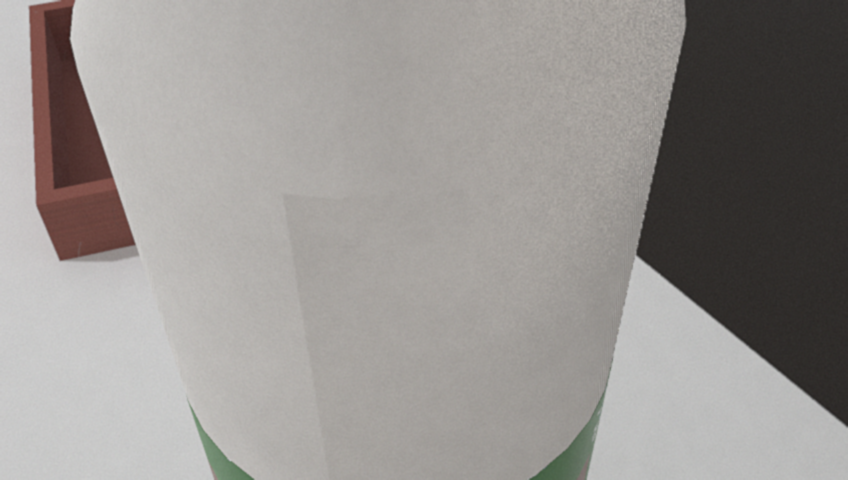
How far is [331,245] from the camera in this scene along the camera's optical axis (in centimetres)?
11.8

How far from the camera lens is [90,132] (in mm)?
474

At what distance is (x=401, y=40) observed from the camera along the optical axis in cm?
10.6

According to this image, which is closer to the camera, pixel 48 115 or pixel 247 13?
pixel 247 13

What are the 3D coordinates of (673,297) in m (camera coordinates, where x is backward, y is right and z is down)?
(-0.402, 0.104, 0.024)

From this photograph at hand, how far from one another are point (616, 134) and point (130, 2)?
6.1 centimetres

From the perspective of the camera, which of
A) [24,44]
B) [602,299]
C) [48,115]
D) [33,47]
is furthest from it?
[24,44]

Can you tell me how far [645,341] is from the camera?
1.268 ft

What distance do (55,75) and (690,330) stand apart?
326 millimetres

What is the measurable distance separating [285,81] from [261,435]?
72 mm

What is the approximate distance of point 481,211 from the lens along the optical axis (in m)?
0.116

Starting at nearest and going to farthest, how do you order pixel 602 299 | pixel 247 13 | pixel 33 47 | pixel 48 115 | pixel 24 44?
pixel 247 13 → pixel 602 299 → pixel 48 115 → pixel 33 47 → pixel 24 44

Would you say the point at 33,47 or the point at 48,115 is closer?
the point at 48,115

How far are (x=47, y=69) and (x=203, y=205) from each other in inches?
14.91

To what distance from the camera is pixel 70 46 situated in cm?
51.0

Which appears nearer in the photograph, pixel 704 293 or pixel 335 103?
pixel 335 103

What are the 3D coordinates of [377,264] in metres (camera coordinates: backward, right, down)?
(-0.120, -0.006, 0.003)

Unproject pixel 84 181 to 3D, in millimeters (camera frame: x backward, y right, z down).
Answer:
(-450, -158, -27)

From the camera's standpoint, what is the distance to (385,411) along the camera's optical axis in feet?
0.473

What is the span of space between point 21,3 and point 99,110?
488mm

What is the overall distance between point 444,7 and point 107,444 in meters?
0.296

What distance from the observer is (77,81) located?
50.2 centimetres

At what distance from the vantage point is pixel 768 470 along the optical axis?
347 millimetres
